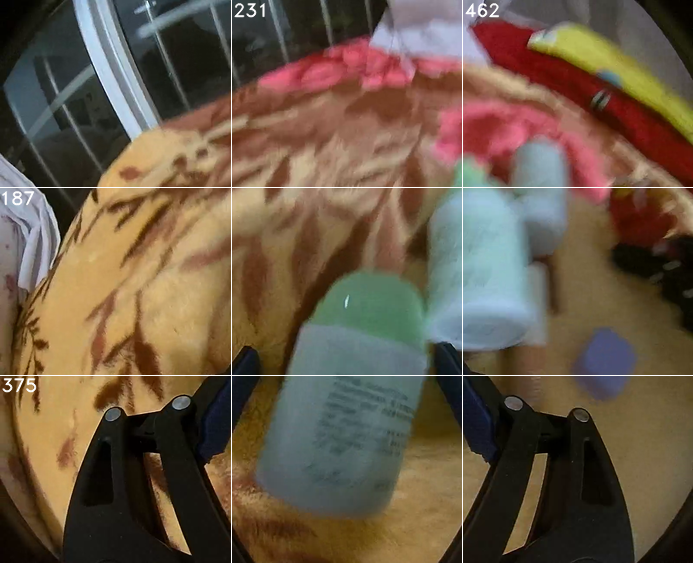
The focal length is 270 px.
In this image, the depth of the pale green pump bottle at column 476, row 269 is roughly 0.090 meters.
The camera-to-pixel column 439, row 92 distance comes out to 0.251 meters.
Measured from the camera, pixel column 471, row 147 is 0.182 meters away.
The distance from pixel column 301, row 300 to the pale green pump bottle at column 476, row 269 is 0.081 meters.
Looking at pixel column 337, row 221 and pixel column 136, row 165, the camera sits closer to pixel column 337, row 221.
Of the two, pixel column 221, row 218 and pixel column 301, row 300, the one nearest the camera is pixel column 301, row 300.
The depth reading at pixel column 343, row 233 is 0.144 meters.
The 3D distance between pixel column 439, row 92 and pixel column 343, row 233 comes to 0.257 meters.
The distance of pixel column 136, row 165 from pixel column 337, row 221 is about 0.312 meters.
